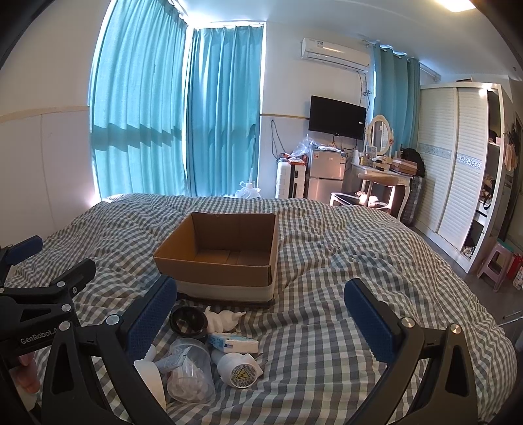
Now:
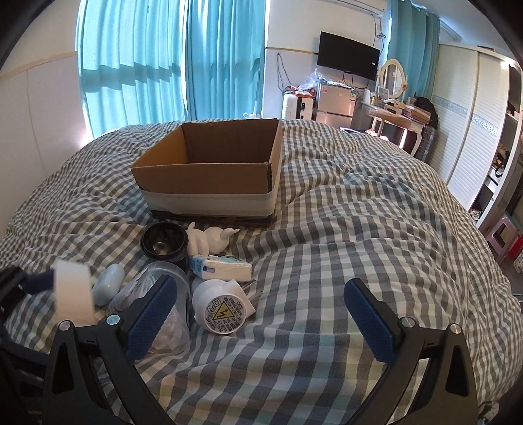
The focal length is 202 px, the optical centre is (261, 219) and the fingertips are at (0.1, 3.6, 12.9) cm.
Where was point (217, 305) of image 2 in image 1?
[238, 370]
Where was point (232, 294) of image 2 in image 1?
[247, 363]
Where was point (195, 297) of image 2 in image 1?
[221, 365]
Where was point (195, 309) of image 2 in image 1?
[221, 373]
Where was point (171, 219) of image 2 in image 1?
[186, 300]
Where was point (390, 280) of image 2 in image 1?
[355, 349]
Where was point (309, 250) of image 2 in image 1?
[300, 329]
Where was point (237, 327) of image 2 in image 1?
[251, 383]
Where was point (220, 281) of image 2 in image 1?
[238, 355]
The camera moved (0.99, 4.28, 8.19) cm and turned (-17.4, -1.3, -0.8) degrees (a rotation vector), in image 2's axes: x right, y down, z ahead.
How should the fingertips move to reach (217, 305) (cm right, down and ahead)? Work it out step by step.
In image 1: (238, 370)
Lens distortion: too large to triangulate
Depth by eye ≈ 13.8 cm
Right of the camera ≈ -3.2 cm
Down from the camera ≈ 6.4 cm
From the fingertips = (right, down, depth) − fingertips = (-3.2, 6.4, 13.8) − (0.1, 3.6, 12.9) = (-3.3, 2.8, 0.9) cm
Would the fingertips close on that exact spot? no
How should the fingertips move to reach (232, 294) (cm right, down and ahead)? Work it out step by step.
In image 1: (247, 363)
Lens distortion: too large to triangulate
Depth by eye ≈ 14.4 cm
Right of the camera ≈ -2.2 cm
Down from the camera ≈ 5.7 cm
From the fingertips = (right, down, depth) − fingertips = (-2.2, 5.7, 14.4) − (0.1, 3.6, 12.9) = (-2.3, 2.1, 1.5) cm
Would the fingertips close on that exact spot? no
